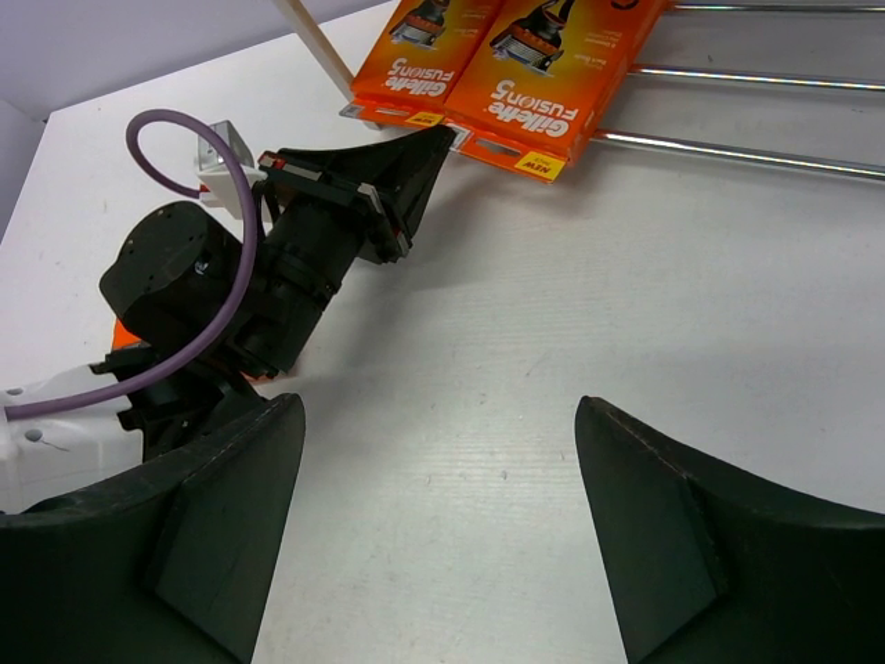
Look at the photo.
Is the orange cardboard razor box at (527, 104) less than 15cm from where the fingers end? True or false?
false
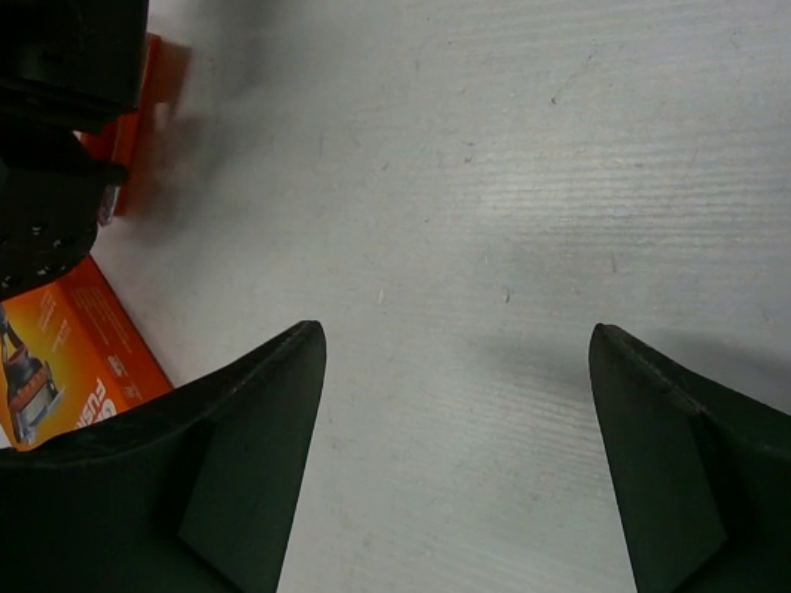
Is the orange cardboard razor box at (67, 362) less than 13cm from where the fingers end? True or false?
false
